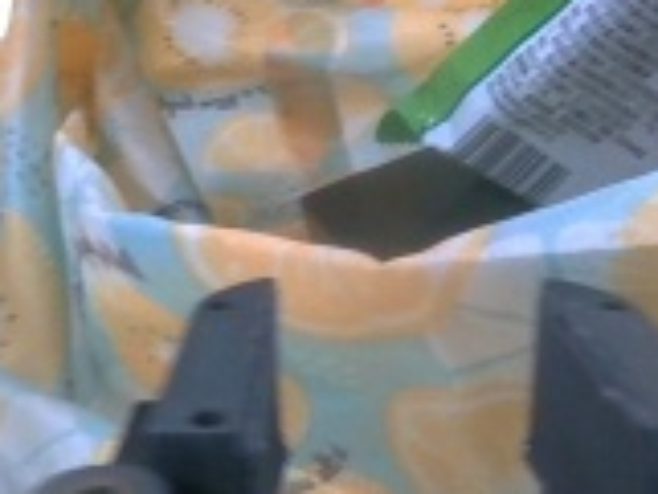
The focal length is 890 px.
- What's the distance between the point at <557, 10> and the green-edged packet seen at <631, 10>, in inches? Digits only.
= 0.6
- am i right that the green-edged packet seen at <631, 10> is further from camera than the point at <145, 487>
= yes
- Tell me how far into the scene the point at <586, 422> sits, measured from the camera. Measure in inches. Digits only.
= 3.2
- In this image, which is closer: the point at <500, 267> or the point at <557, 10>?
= point at <500, 267>
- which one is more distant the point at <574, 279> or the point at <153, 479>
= point at <574, 279>
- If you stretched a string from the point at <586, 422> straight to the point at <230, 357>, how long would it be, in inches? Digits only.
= 1.4
